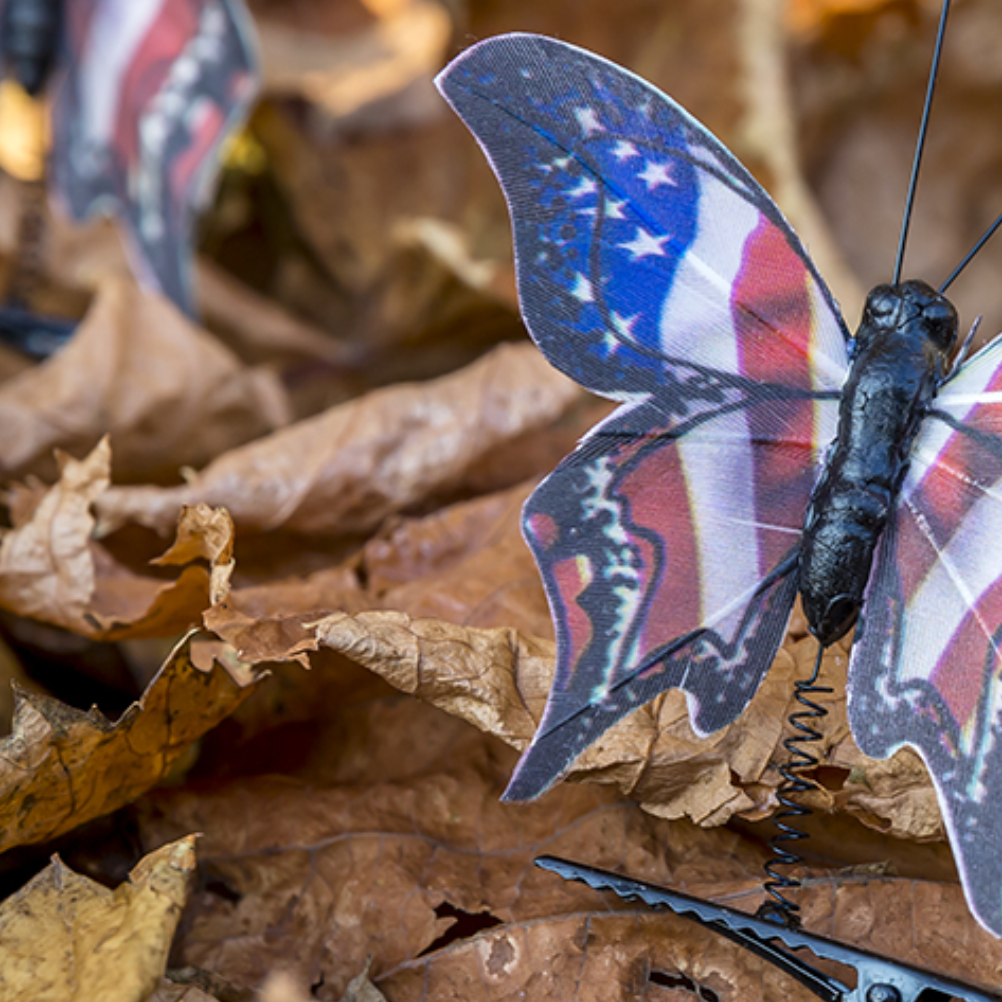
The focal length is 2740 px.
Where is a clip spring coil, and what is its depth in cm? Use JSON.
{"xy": [795, 797], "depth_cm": 24.0}
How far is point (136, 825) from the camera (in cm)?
25.2
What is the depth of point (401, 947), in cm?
24.2
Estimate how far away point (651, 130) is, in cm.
22.5
